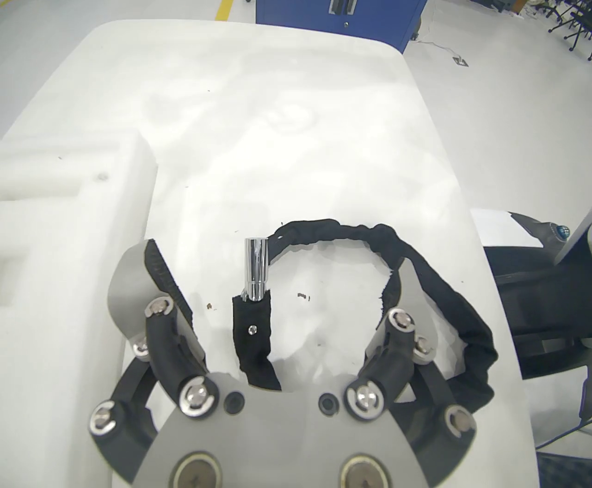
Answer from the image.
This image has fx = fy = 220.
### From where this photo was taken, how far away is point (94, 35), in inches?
Looks like 14.1 in.

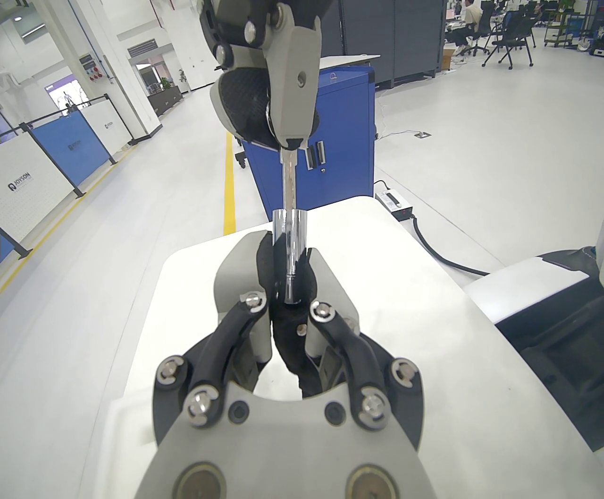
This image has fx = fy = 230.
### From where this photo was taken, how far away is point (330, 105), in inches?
Looks like 37.7 in.

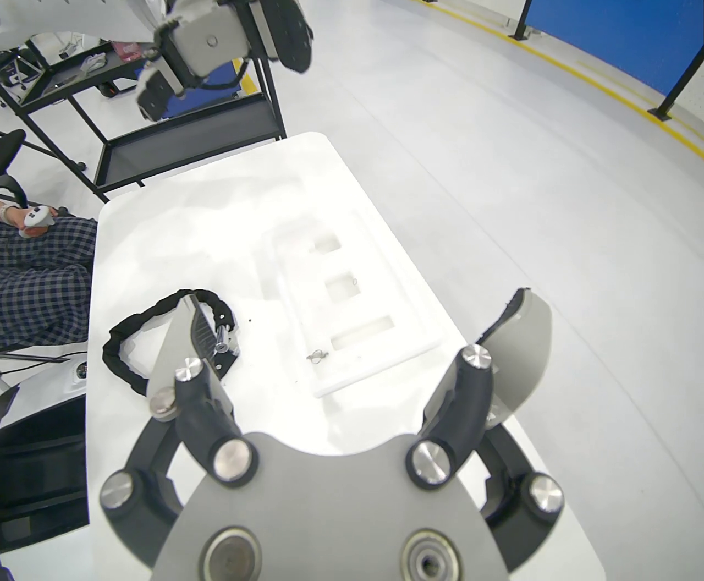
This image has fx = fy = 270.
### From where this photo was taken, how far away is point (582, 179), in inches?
Looks like 54.2 in.

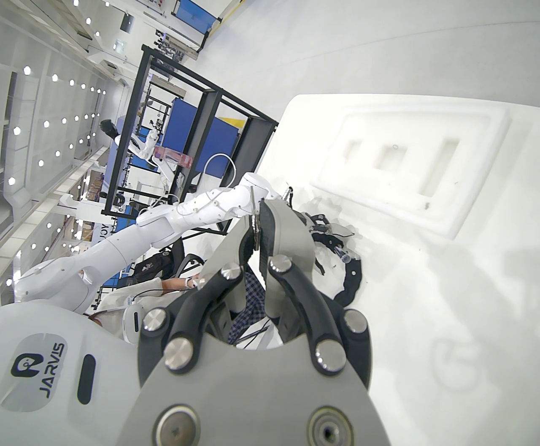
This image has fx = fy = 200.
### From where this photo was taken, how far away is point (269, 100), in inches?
Looks like 80.6 in.

